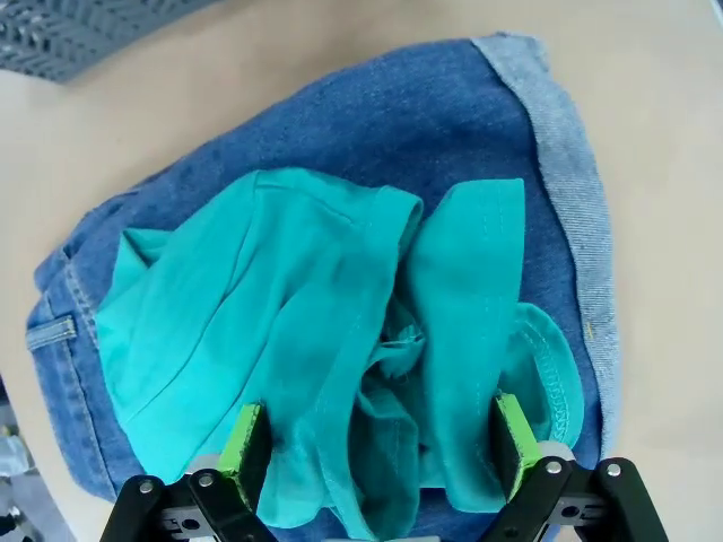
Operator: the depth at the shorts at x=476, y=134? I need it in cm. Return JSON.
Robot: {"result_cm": 13.9}
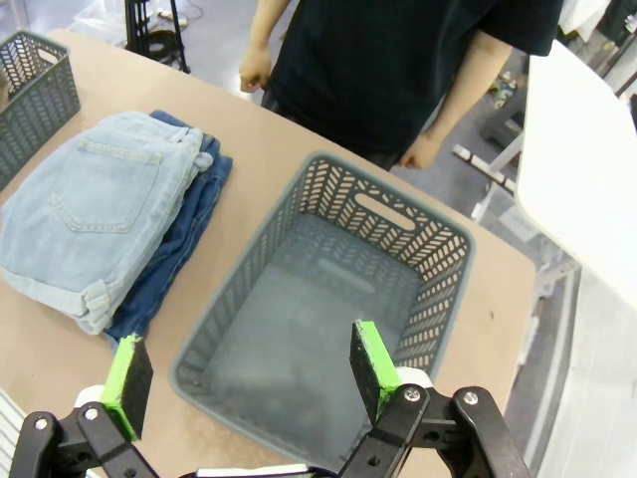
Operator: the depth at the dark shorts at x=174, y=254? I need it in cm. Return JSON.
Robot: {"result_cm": 42.1}
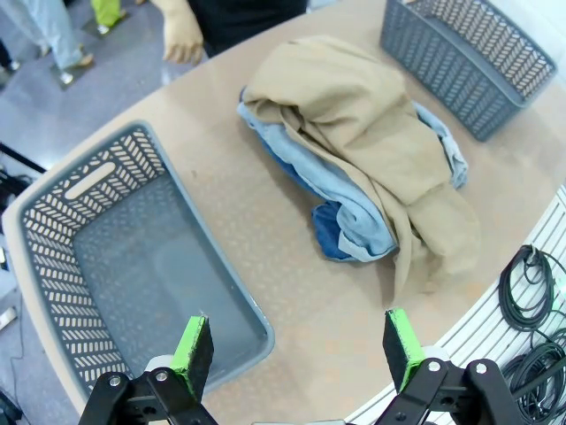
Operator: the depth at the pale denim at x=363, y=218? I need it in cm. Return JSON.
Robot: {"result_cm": 33.6}
